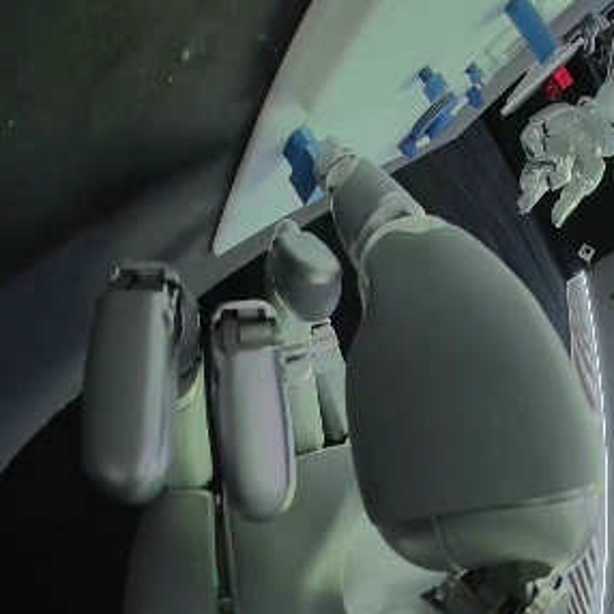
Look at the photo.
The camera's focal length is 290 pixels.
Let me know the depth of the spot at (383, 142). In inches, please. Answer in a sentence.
From the viewpoint of this photo, the spot at (383, 142) is 9.3 in away.
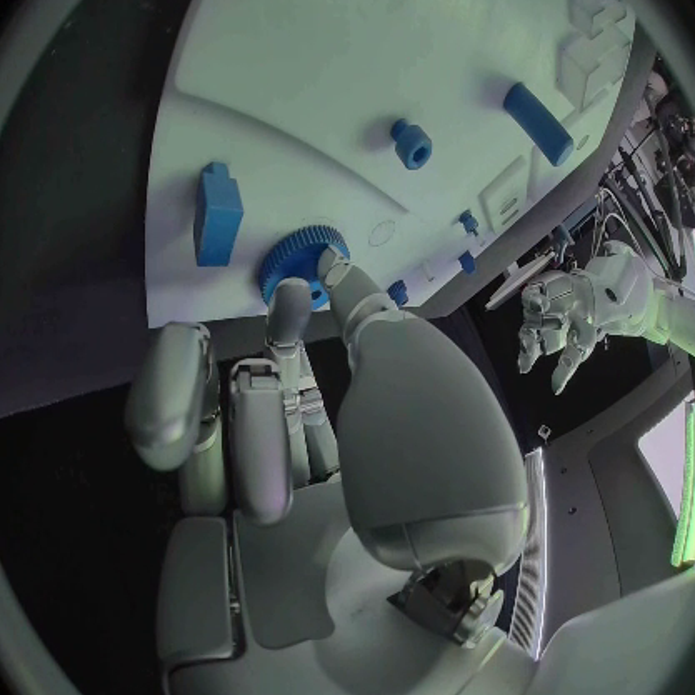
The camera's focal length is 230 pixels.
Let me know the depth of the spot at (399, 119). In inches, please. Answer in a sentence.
From the viewpoint of this photo, the spot at (399, 119) is 2.8 in away.
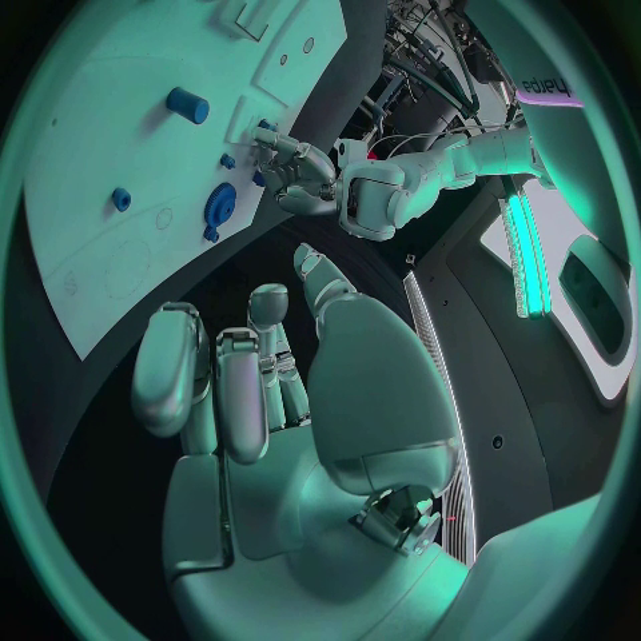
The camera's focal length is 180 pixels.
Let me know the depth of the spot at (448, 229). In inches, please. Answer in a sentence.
From the viewpoint of this photo, the spot at (448, 229) is 91.3 in away.
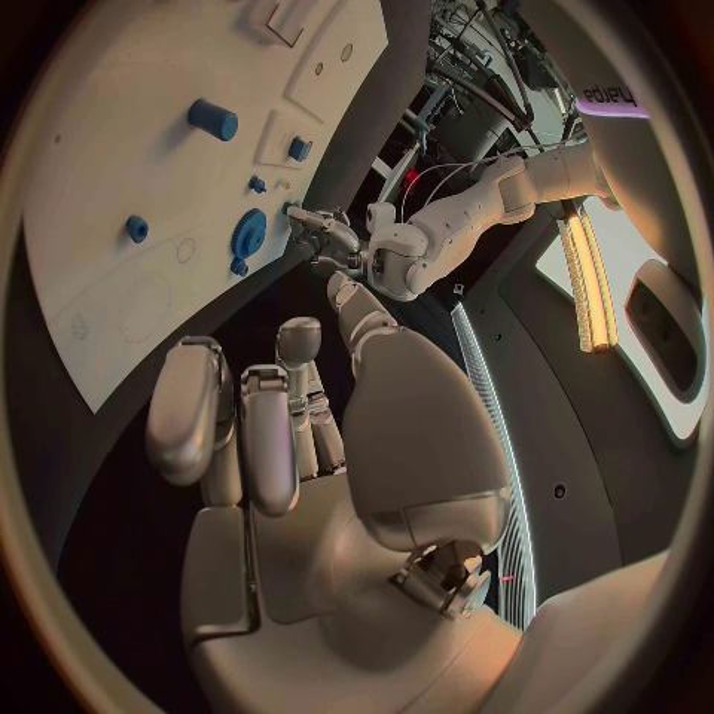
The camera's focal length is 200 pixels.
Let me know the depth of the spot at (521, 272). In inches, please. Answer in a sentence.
From the viewpoint of this photo, the spot at (521, 272) is 72.8 in away.
